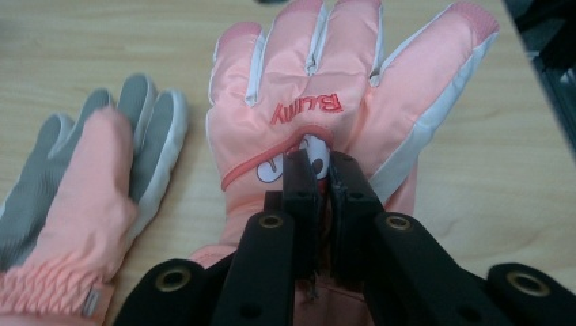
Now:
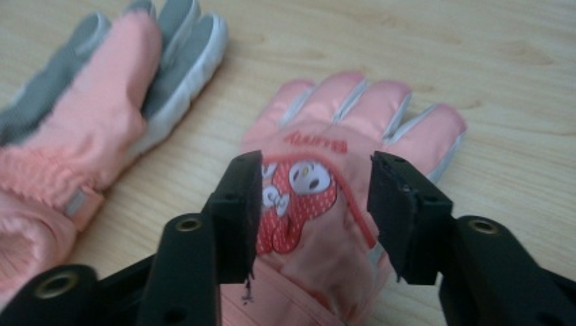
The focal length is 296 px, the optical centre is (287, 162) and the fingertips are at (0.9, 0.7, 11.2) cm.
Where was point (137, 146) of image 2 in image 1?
[134, 229]
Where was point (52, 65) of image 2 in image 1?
[27, 176]
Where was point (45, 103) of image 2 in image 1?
[36, 216]
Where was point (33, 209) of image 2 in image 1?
[52, 322]
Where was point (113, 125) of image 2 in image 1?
[110, 218]
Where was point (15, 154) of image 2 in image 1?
[20, 275]
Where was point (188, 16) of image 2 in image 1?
[146, 98]
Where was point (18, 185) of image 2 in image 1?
[31, 303]
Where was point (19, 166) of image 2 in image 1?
[27, 285]
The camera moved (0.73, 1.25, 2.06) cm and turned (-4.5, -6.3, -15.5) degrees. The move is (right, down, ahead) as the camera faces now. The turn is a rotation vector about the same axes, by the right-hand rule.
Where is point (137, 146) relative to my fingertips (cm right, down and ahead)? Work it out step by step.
Same point in image 1: (134, 229)
Lens distortion: small
With the camera's turn undone = (134, 229) rotated by (4.5, 6.3, 15.5) degrees = (166, 166)
Shift in x = 166 - 137 = 29 px
Pixels from centre = 166 - 287 = -121 px
Depth = (focal length × move right - pixels from centre × move ahead) / shift = (296 × 0.73 - (-121) × 2.06) / 29 = (216.08 - (-249.26)) / 29 = 465.34 / 29 = 16.0 cm
Right of the camera = (x - centre x) × depth / focal length = (137 - 287) × 16.0 / 296 = -8.1 cm
Down from the camera = (y - centre y) × depth / focal length = (146 - 162) × 16.0 / 296 = -0.9 cm
Offset = (right, down, depth) - fingertips = (-8.1, -0.9, 16.0) - (0.9, 0.7, 11.2) = (-9.0, -1.6, 4.8) cm
Is that point where the fingertips would close? no
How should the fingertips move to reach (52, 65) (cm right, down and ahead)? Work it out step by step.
Same point in image 1: (27, 176)
Lens distortion: small
With the camera's turn undone = (27, 176) rotated by (4.5, 6.3, 15.5) degrees = (86, 92)
Shift in x = 86 - 52 = 34 px
Pixels from centre = 86 - 287 = -201 px
Depth = (focal length × move right - pixels from centre × move ahead) / shift = (296 × 0.73 - (-201) × 2.06) / 34 = (216.08 - (-414.06)) / 34 = 630.14 / 34 = 18.5 cm
Right of the camera ≈ -14.9 cm
Down from the camera ≈ -6.1 cm
Offset = (right, down, depth) - fingertips = (-14.9, -6.1, 18.5) - (0.9, 0.7, 11.2) = (-15.8, -6.8, 7.3) cm
Is that point where the fingertips would close? no
